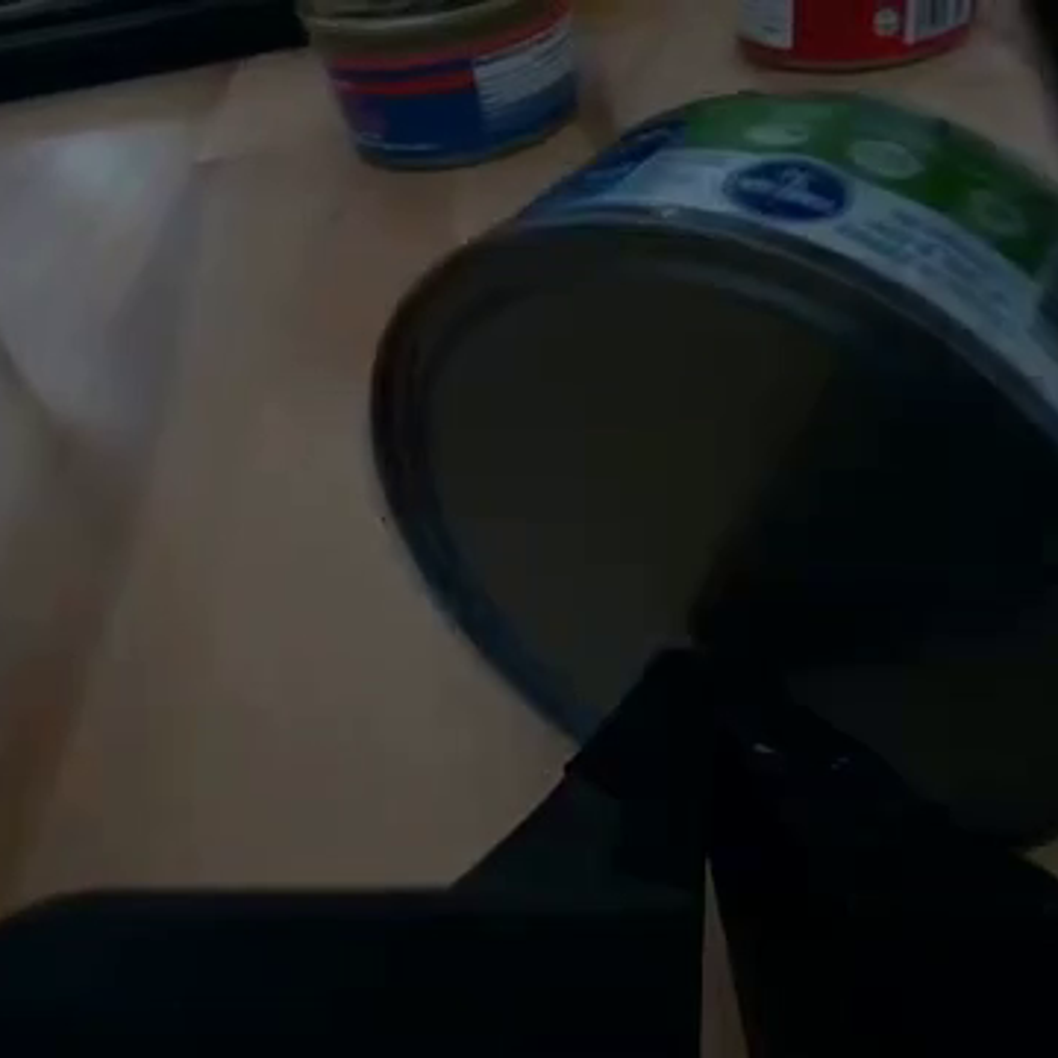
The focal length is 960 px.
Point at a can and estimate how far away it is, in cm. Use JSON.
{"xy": [768, 415], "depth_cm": 7.9}
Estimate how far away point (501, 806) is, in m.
0.135
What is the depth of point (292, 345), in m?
0.232
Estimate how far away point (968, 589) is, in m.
0.081
